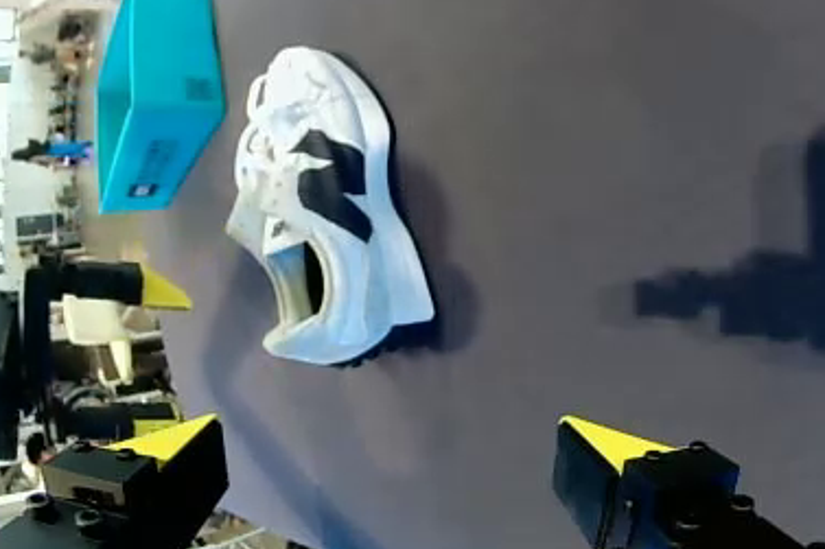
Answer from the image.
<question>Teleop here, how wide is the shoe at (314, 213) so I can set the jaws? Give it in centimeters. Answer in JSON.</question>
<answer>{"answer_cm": 13.1}</answer>
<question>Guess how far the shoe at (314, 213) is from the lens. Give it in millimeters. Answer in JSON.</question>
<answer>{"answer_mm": 323}</answer>
